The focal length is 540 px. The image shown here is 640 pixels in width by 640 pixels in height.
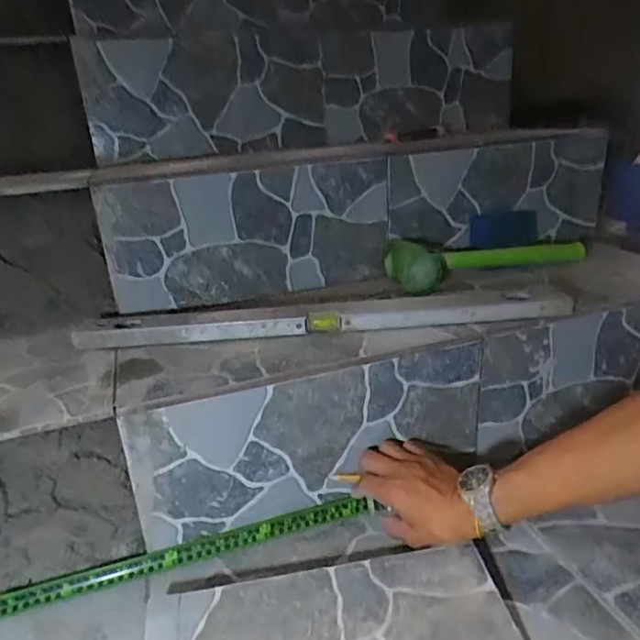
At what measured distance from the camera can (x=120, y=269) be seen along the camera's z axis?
0.695 metres

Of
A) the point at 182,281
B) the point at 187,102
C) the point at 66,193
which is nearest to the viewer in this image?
the point at 66,193

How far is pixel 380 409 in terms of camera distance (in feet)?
1.973

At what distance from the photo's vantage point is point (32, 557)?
21.59 inches

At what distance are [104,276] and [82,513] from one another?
305mm

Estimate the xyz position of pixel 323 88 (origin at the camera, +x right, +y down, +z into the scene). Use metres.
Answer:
(0.005, -0.388, 0.902)

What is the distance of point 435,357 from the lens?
597mm

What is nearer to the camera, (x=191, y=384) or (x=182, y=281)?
(x=191, y=384)

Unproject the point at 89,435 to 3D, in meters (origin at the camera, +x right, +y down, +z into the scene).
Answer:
(-0.227, 0.114, 0.529)

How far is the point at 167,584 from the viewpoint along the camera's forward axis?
54.5 cm

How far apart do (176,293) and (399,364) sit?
0.325 metres

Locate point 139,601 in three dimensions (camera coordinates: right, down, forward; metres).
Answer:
(-0.177, 0.276, 0.528)

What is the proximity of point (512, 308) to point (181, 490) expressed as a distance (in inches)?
16.47

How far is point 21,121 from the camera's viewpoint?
824 millimetres

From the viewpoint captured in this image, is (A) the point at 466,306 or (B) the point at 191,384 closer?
(B) the point at 191,384

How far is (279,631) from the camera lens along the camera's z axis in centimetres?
46.6

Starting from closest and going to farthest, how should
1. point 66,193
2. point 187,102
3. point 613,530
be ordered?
point 613,530 → point 66,193 → point 187,102

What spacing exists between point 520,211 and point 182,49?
0.587 m

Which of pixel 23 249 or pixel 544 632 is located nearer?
pixel 544 632

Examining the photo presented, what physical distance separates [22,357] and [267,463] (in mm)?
320

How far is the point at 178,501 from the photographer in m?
0.554

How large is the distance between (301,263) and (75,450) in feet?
1.244

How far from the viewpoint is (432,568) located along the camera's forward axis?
1.691 ft
